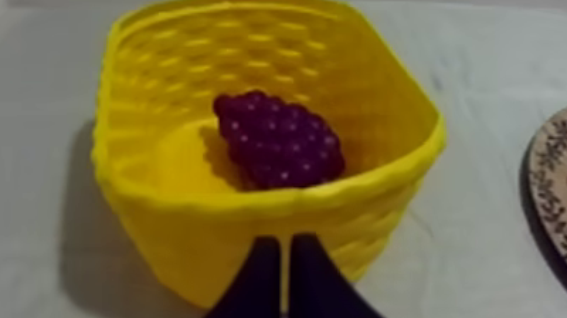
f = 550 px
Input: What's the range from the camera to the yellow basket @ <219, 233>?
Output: 255 mm
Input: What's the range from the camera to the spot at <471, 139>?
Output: 468 mm
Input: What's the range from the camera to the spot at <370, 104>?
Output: 386 mm
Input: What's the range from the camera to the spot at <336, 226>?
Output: 270 mm
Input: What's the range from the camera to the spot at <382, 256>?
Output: 368 mm
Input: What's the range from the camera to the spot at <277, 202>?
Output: 247 mm
